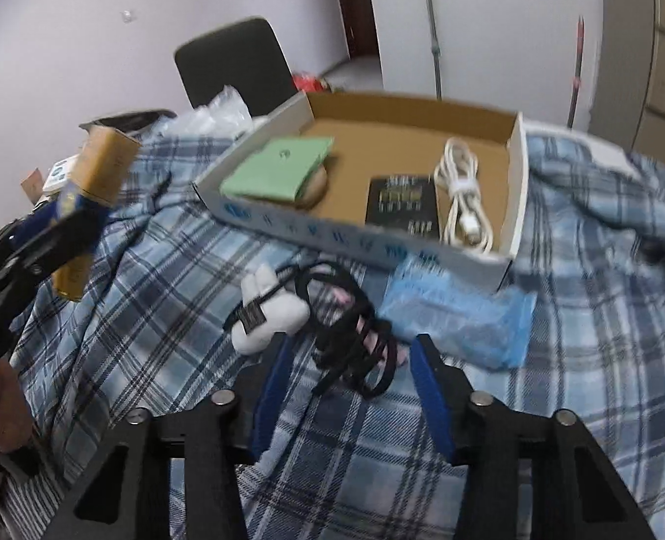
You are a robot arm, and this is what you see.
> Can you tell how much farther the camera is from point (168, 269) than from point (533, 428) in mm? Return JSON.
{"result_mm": 168}
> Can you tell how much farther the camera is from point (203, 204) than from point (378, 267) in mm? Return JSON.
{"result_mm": 85}
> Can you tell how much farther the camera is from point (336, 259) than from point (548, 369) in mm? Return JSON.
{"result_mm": 77}
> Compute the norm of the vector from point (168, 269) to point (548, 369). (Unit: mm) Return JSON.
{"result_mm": 282}
